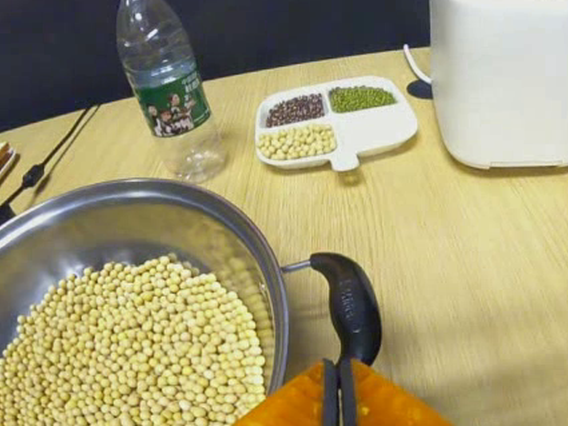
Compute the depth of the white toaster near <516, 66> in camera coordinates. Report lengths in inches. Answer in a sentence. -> Seen from the camera, the white toaster near <516, 66> lies at a depth of 9.4 inches.
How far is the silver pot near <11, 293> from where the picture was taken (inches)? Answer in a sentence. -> The silver pot near <11, 293> appears at a camera distance of 10.7 inches.
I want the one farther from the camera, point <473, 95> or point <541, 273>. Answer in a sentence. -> Comparing point <541, 273> and point <473, 95>, the more distant object is point <473, 95>.
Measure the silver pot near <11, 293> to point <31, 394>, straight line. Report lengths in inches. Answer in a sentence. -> A straight line from the silver pot near <11, 293> to point <31, 394> would be 3.7 inches long.
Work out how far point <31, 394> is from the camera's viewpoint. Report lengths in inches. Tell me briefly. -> The camera depth at point <31, 394> is 8.6 inches.
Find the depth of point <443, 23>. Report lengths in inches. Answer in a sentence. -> From the viewpoint of this photo, point <443, 23> is 11.0 inches away.
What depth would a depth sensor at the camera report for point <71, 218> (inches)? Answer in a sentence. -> In this image, the depth of point <71, 218> is roughly 11.5 inches.
